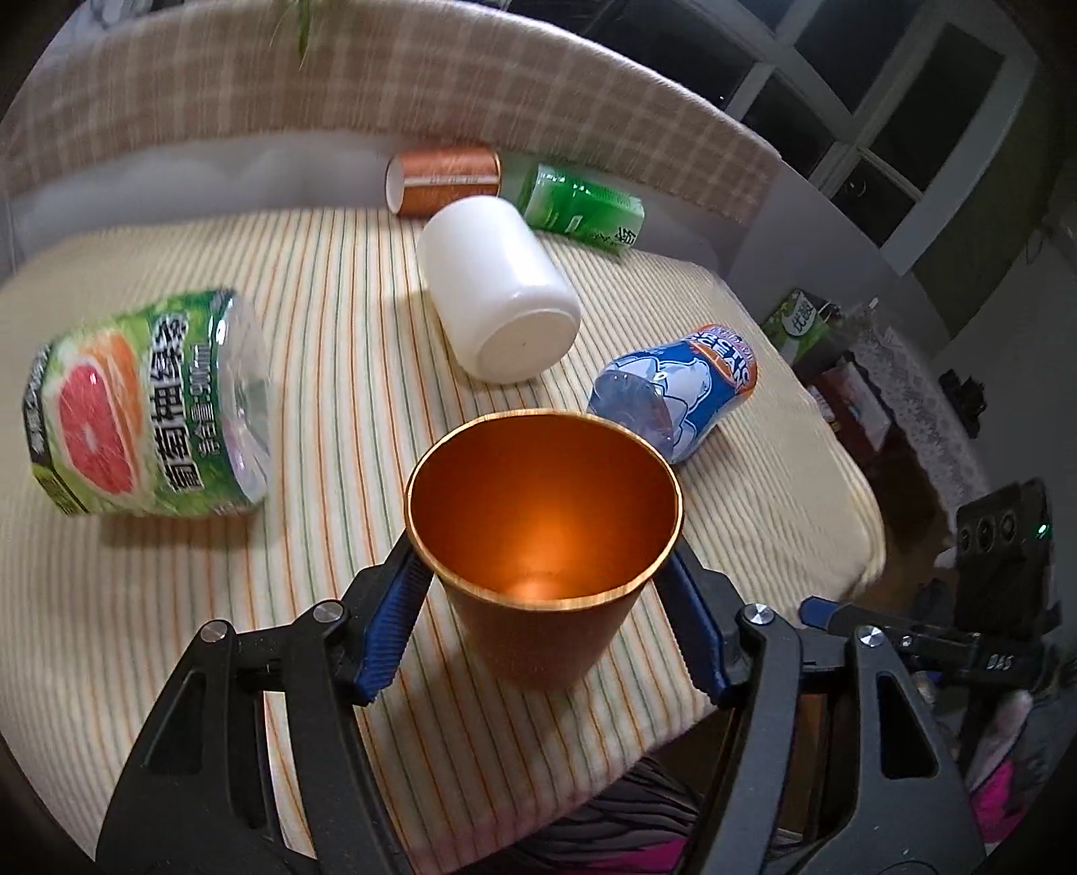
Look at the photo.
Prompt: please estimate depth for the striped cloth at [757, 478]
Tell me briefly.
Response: Around 28 cm.

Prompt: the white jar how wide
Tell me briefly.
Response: That'd be about 7 cm.

